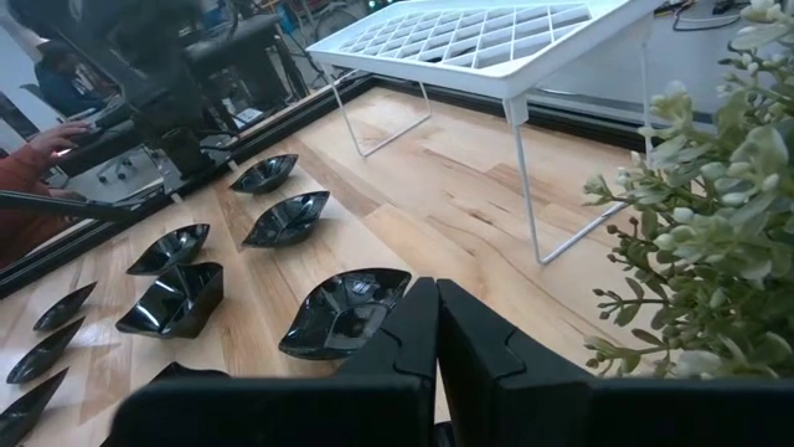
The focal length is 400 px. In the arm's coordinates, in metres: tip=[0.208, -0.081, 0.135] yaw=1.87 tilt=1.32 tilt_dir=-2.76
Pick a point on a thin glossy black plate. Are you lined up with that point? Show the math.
Thin glossy black plate: at (345, 308)
Going straight down, the gripper lands: below the picture
Offset right in the picture ≈ -0.098 m
Offset up in the picture ≈ 0.136 m
Picture right, in the arm's axes = (cos(yaw), sin(yaw)) = (cos(1.87), sin(1.87)) = (-0.295, 0.956)
Picture up, in the arm's axes = (-sin(yaw), cos(yaw)) = (-0.956, -0.295)
Move = offset right * picture right + offset up * picture up = -0.098 * (-0.295, 0.956) + 0.136 * (-0.956, -0.295) = (-0.101, -0.134) m
New position = tip + move = (0.208, -0.081) + (-0.101, -0.134) = (0.107, -0.215) m
Distance to move = sqrt((-0.101)^2 + (-0.134)^2) = 0.168 m
Lined up (within 0.02 m)? 0.168 >= 0.02, so no
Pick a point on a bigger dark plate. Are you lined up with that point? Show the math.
Bigger dark plate: at (169, 314)
Going straight down, the gripper lands: below the picture
Offset right in the picture ≈ -0.308 m
Offset up in the picture ≈ 0.202 m
Picture right, in the arm's axes = (cos(yaw), sin(yaw)) = (cos(1.87), sin(1.87)) = (-0.295, 0.956)
Picture up, in the arm's axes = (-sin(yaw), cos(yaw)) = (-0.956, -0.295)
Move = offset right * picture right + offset up * picture up = -0.308 * (-0.295, 0.956) + 0.202 * (-0.956, -0.295) = (-0.102, -0.354) m
New position = tip + move = (0.208, -0.081) + (-0.102, -0.354) = (0.106, -0.435) m
Distance to move = sqrt((-0.102)^2 + (-0.354)^2) = 0.368 m
Lined up (within 0.02 m)? 0.368 >= 0.02, so no
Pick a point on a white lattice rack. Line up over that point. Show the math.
White lattice rack: at (484, 47)
Going straight down, the gripper lands: below the picture
Offset right in the picture ≈ 0.053 m
Offset up in the picture ≈ 0.226 m
Picture right, in the arm's axes = (cos(yaw), sin(yaw)) = (cos(1.87), sin(1.87)) = (-0.295, 0.956)
Picture up, in the arm's axes = (-sin(yaw), cos(yaw)) = (-0.956, -0.295)
Move = offset right * picture right + offset up * picture up = 0.053 * (-0.295, 0.956) + 0.226 * (-0.956, -0.295) = (-0.232, -0.016) m
New position = tip + move = (0.208, -0.081) + (-0.232, -0.016) = (-0.024, -0.097) m
Distance to move = sqrt((-0.232)^2 + (-0.016)^2) = 0.233 m
Lined up before moving (within 0.02 m)? 0.233 >= 0.02, so no
